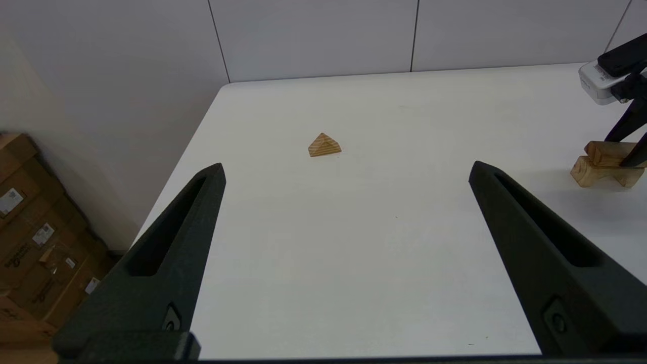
As seen in the photo, which lies farther from the camera: the triangular block at pixel (325, 145) or the spot at (231, 339)?
triangular block at pixel (325, 145)
The spot at (206, 348) and the triangular block at pixel (325, 145): distance, in inches? Digits only.
12.2
Any idea how far the arched block at pixel (596, 171) is from the spot at (361, 67), in inches? Digits only.
18.4
Please tell me whether the arched block at pixel (596, 171) or the spot at (206, 348) is farther from the camera.
arched block at pixel (596, 171)
How much distance separates the camera from the spot at (333, 157), in inches? Digits only.
19.3
Which is closest to the camera between the spot at (226, 303) and the spot at (360, 240)?
spot at (226, 303)
Estimate the distance from the camera to the spot at (372, 139). Use inches. Digits only.
20.6
